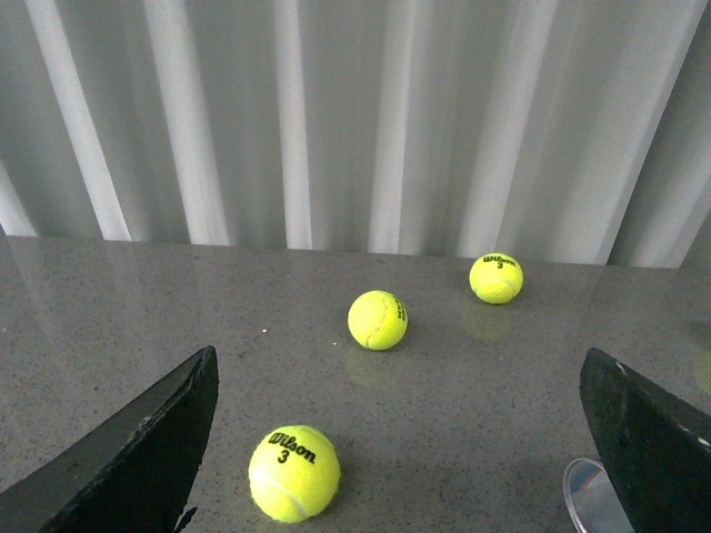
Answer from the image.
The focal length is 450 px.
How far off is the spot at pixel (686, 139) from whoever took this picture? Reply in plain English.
Measured from the camera, the spot at pixel (686, 139) is 61.8 cm away.
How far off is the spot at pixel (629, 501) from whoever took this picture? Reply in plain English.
Measured from the camera, the spot at pixel (629, 501) is 8.5 cm away.
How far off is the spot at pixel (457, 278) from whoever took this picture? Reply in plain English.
Measured from the camera, the spot at pixel (457, 278) is 66.3 cm away.
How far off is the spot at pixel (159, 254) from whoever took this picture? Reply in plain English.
Measured from the camera, the spot at pixel (159, 254) is 67.5 cm away.
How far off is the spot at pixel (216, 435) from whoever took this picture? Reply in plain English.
Measured from the camera, the spot at pixel (216, 435) is 40.0 cm away.
